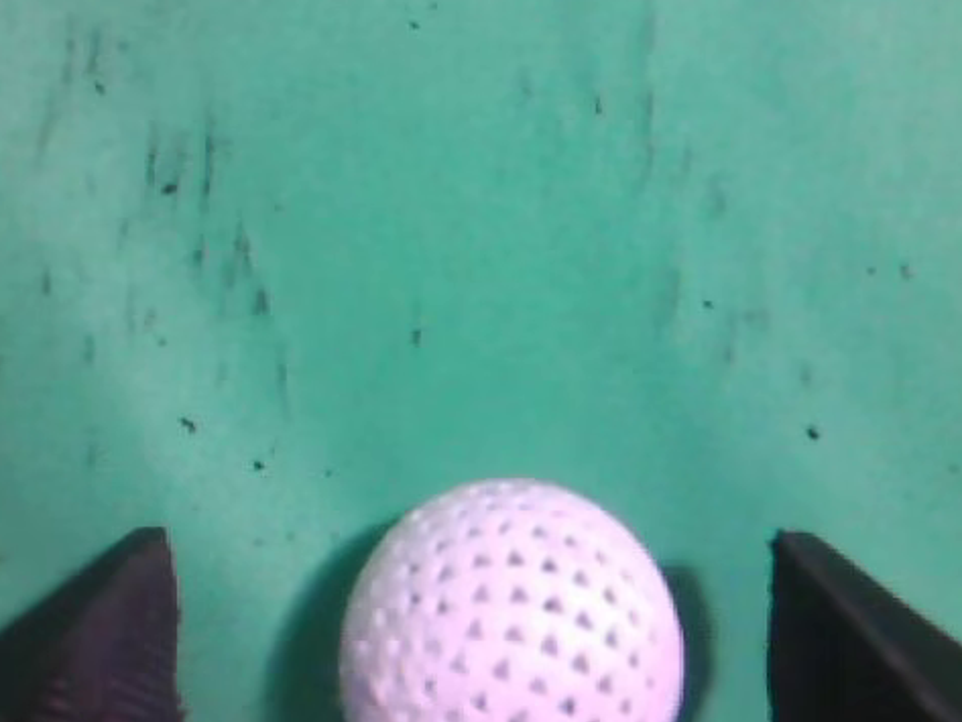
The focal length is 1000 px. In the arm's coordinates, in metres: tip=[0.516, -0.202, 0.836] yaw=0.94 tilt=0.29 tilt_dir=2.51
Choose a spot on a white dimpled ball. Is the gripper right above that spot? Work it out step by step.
White dimpled ball: pixel (513, 664)
Spot straight below the gripper: (464, 521)
Error right in the picture: about 0.004 m
Error up in the picture: about -0.007 m
Picture right, in the arm's axes = (cos(yaw), sin(yaw)) = (cos(0.94), sin(0.94)) = (0.590, 0.808)
Picture up, in the arm's axes = (-sin(yaw), cos(yaw)) = (-0.808, 0.590)
Move = error right * picture right + error up * picture up = 0.004 * (0.590, 0.808) + (-0.007) * (-0.808, 0.590) = (0.008, -0.001) m
Goal = tip + move = (0.516, -0.202) + (0.008, -0.001) = (0.524, -0.203) m
Distance to move = sqrt(0.008^2 + (-0.001)^2) = 0.008 m
Lined up (within 0.02 m)? 0.008 < 0.02, so yes
